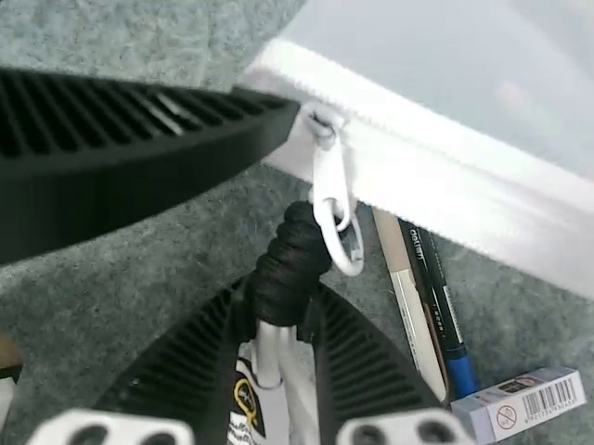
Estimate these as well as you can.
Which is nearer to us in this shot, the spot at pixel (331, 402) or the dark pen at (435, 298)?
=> The spot at pixel (331, 402)
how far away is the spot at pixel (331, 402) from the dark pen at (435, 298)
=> 13.0 centimeters
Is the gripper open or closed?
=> The gripper looks closed or nearly closed, with its tips at the white zipper pull.
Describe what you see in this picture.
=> A black ribbed gripper is at the white zipper pull of a translucent pouch, above a grey speckled surface with pens and a small box with a barcode on it.
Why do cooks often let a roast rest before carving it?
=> Resting helps the meat hold on to its juices when it is cut.
